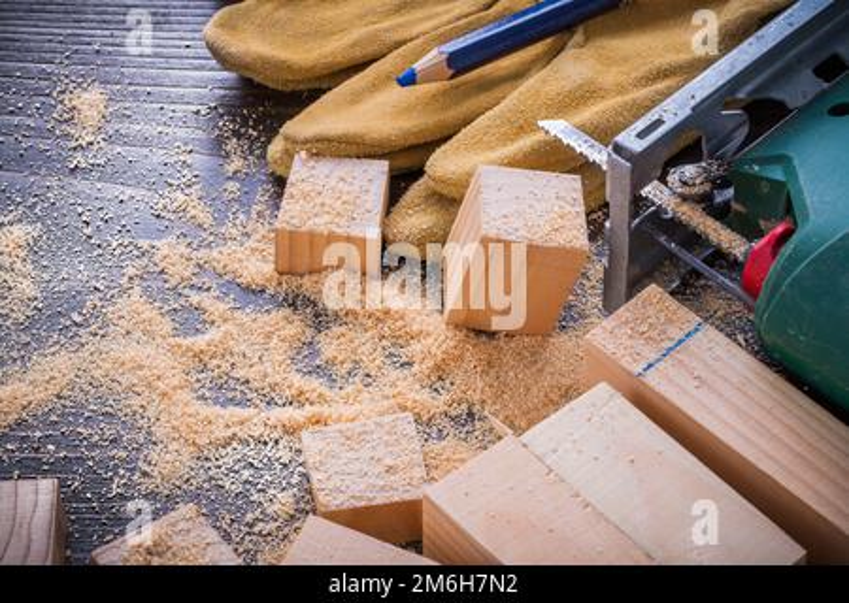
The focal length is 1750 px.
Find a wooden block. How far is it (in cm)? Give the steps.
Pixel: (655, 487)
Endpoints: (549, 419), (799, 562)
Apparent span = √((799 - 549)² + (562 - 419)²) = 288 px
Actual span ≈ 9.3 cm
Distance = focal length × actual span / apparent span = 1750 × 9.3 / 288 = 56.5 cm
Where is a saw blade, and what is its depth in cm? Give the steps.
Pixel: (653, 191)
Endpoints: (540, 121), (746, 253)
Apparent span = √((746 - 540)² + (253 - 121)²) = 245 px
Actual span ≈ 8.8 cm
Distance = focal length × actual span / apparent span = 1750 × 8.8 / 245 = 62.9 cm
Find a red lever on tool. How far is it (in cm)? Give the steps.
Pixel: (765, 257)
Endpoints: (746, 291), (787, 219)
Apparent span = √((787 - 746)² + (291 - 219)²) = 83 px
Actual span ≈ 2.9 cm
Distance = focal length × actual span / apparent span = 1750 × 2.9 / 83 = 61.1 cm
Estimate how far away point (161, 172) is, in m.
0.72
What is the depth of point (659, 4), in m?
0.73
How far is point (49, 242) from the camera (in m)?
0.69
